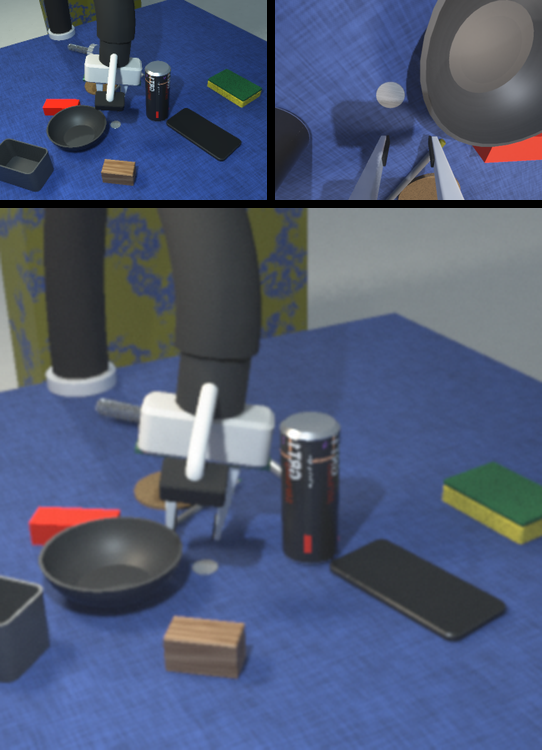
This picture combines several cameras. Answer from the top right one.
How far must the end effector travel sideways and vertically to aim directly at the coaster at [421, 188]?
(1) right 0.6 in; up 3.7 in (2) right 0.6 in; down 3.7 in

(2)

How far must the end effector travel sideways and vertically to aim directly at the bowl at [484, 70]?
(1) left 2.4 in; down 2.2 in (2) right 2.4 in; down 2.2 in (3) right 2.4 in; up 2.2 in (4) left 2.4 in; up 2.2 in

(3)

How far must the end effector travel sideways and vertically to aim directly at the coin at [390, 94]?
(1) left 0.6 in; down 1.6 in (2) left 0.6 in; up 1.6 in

(2)

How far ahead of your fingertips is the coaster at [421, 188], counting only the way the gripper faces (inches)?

0.2 in.

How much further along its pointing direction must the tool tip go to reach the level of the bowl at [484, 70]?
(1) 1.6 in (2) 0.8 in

(2)

